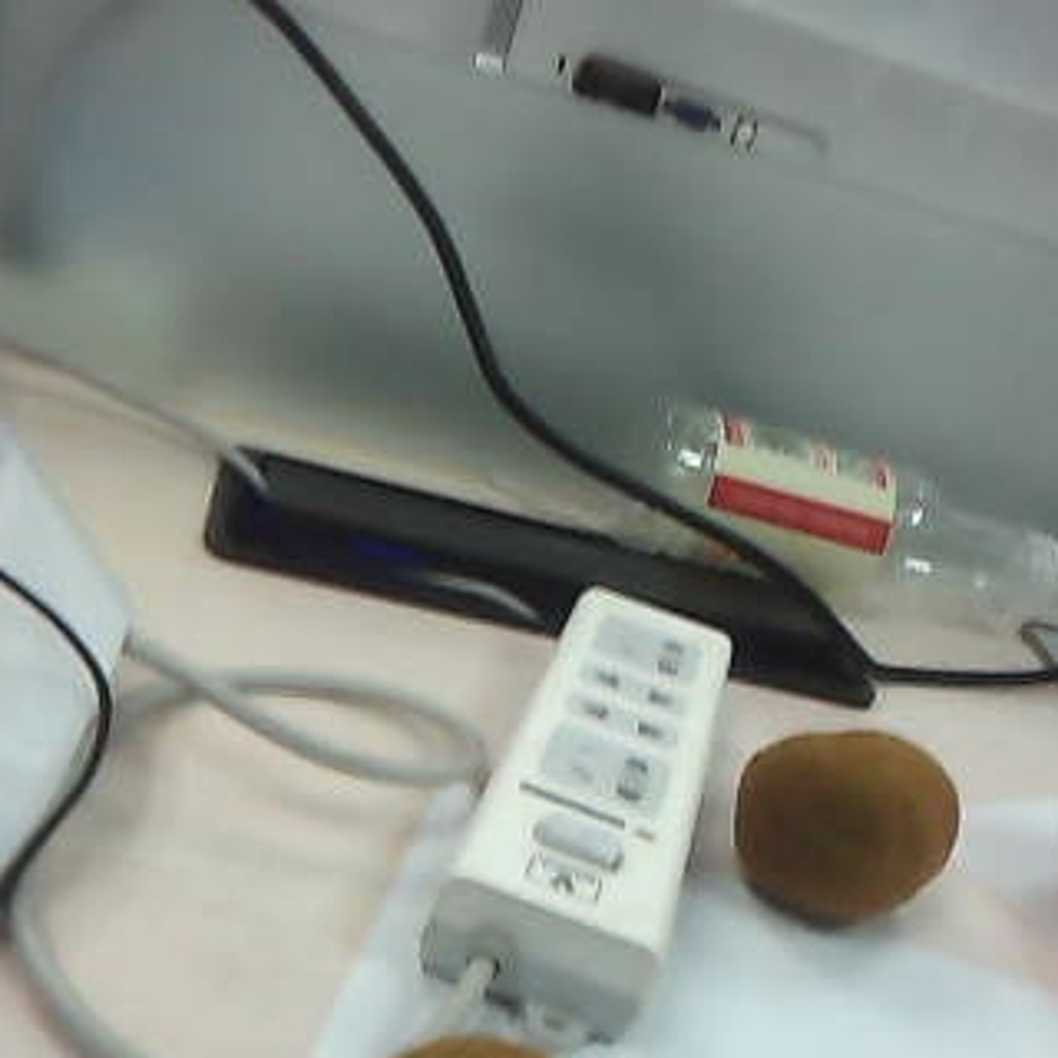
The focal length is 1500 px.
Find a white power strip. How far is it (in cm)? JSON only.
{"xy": [563, 887], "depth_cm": 35.7}
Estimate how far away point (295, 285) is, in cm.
63.0
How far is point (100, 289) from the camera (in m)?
0.626
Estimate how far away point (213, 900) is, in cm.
37.2
